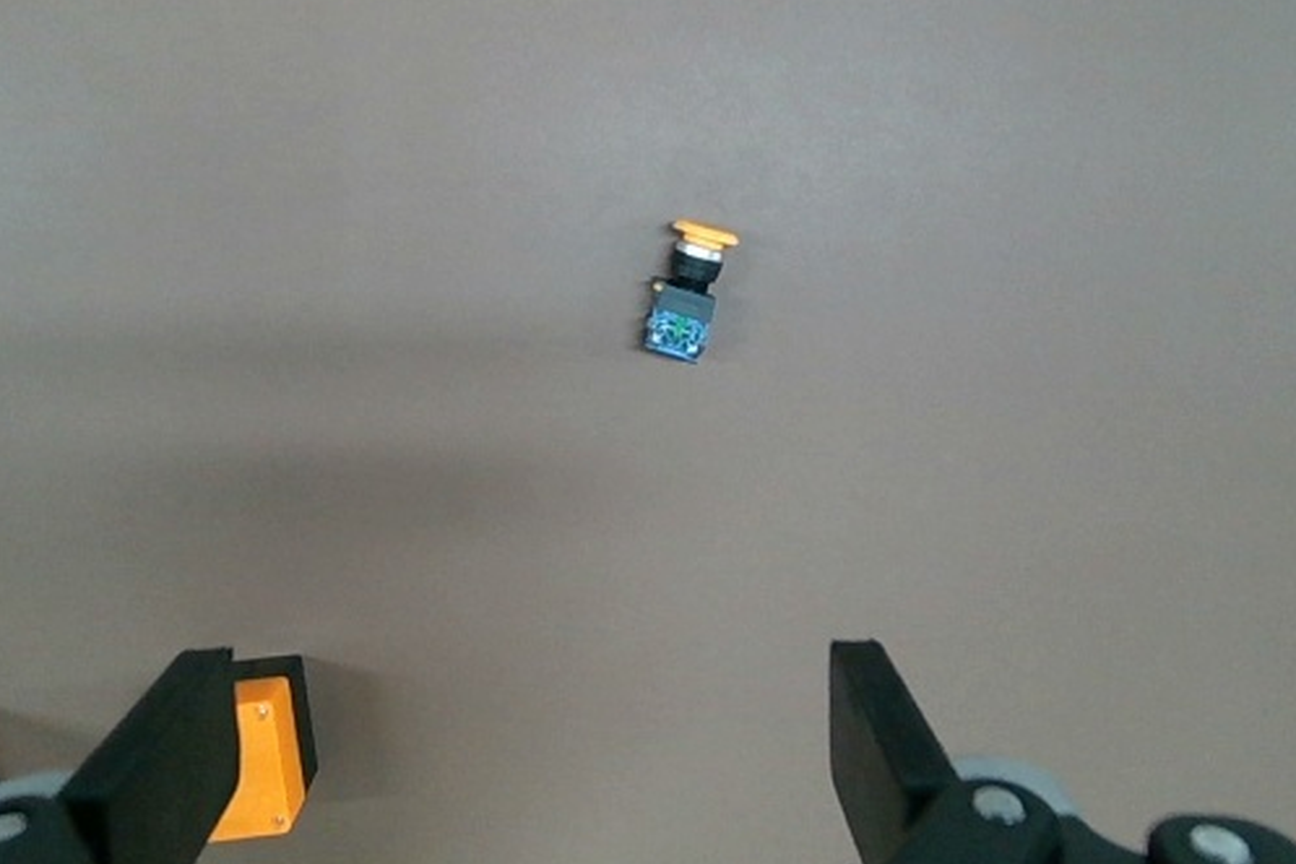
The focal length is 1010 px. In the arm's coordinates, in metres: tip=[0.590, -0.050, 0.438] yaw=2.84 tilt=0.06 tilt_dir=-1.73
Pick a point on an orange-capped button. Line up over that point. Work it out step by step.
Orange-capped button: at (683, 300)
Going straight down, the gripper lands at: (581, 355)
Offset right in the picture ~ 0.059 m
Offset up in the picture ~ 0.034 m
Picture right, in the arm's axes = (cos(yaw), sin(yaw)) = (cos(2.84), sin(2.84)) = (-0.955, 0.297)
Picture up, in the arm's axes = (-sin(yaw), cos(yaw)) = (-0.297, -0.955)
Move = offset right * picture right + offset up * picture up = 0.059 * (-0.955, 0.297) + 0.034 * (-0.297, -0.955) = (-0.066, -0.015) m
New position = tip + move = (0.590, -0.050) + (-0.066, -0.015) = (0.524, -0.065) m
Distance to move = sqrt((-0.066)**2 + (-0.015)**2) = 0.068 m
Already lined up (within 0.02 m)? 0.068 >= 0.02, so no
